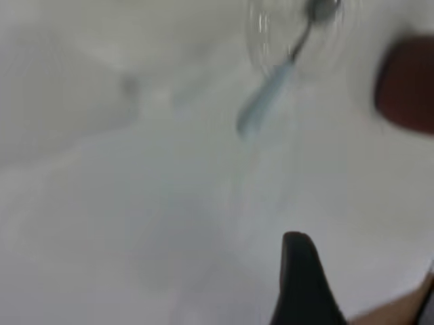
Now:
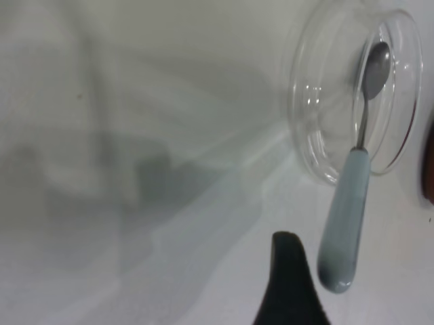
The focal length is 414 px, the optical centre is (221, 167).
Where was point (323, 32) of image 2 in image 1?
out of view
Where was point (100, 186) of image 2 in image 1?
[105, 71]
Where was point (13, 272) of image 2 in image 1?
[54, 116]
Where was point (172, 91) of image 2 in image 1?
[154, 11]
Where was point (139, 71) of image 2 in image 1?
out of view
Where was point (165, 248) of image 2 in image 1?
[147, 118]
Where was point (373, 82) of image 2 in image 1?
[323, 13]
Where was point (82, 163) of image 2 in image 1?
[94, 55]
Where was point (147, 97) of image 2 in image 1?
[136, 14]
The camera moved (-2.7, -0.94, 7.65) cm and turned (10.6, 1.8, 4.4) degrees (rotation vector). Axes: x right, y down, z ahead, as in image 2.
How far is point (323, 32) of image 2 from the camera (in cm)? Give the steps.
Match in image 1: out of view, so can't triangulate
Depth ≈ 18.4 cm
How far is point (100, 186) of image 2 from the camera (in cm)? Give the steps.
Match in image 1: (105, 71)
Lens distortion: small
Corrected for the turn = (105, 71) rotated by (-10.6, -1.8, -4.4) degrees = (90, 158)
Parallax in y = 158 - 186 = -28 px
Pixels from centre = 158 - 167 = -9 px
Depth = (focal length · move down - pixels from centre · move ahead) / parallax = (414 · (-0.94) - (-9) · 7.65) / (-28) = (-389.16 - (-68.85)) / (-28) = -320.31 / (-28) = 11.4 cm
